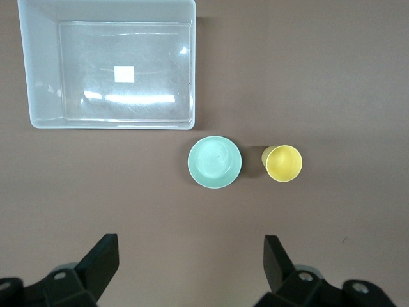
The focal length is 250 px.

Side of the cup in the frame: right.
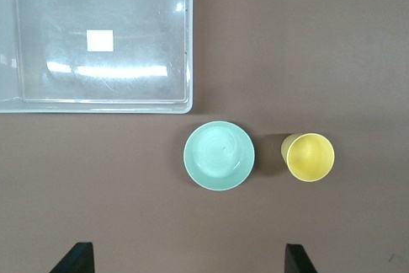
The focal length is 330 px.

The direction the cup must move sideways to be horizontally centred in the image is left.
